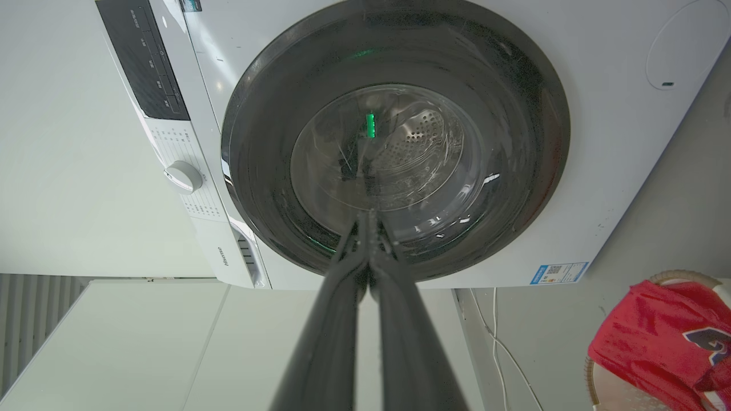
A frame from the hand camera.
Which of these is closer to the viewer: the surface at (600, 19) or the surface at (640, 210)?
surface at (600, 19)

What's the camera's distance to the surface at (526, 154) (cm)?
39.1

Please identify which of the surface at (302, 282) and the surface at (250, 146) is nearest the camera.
surface at (250, 146)

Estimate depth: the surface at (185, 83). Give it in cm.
39.0

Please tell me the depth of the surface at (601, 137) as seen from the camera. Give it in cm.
43.1

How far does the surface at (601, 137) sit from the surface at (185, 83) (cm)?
62.9

